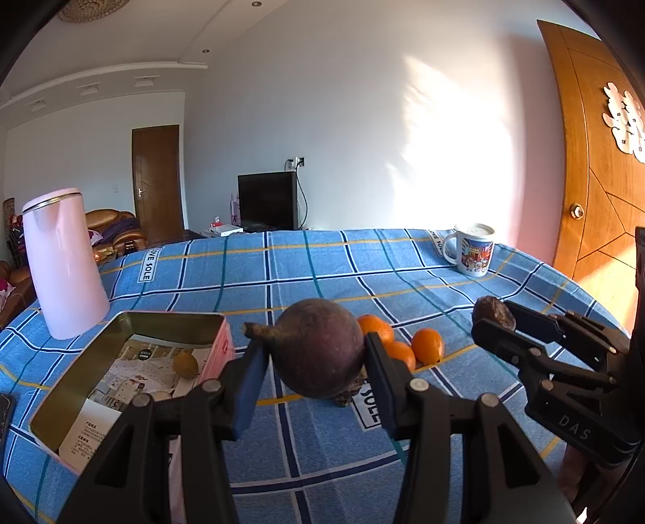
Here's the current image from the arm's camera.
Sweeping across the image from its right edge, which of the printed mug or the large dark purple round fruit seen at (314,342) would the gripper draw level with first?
the printed mug
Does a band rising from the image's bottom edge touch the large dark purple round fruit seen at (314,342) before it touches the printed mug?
yes
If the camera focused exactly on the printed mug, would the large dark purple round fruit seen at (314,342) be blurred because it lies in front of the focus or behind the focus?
in front of the focus
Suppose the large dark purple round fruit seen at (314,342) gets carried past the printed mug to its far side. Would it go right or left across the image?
right
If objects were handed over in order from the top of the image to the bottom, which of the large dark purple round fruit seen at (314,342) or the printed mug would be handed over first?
the printed mug
